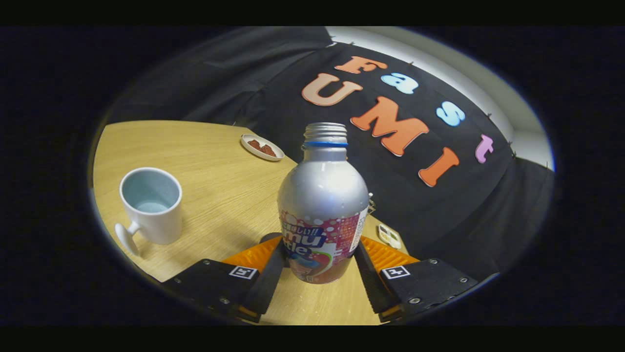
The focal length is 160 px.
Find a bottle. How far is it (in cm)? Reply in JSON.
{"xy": [324, 192], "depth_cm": 9.3}
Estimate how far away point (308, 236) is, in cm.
9.8
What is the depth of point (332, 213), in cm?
9.1
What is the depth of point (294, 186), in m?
0.100
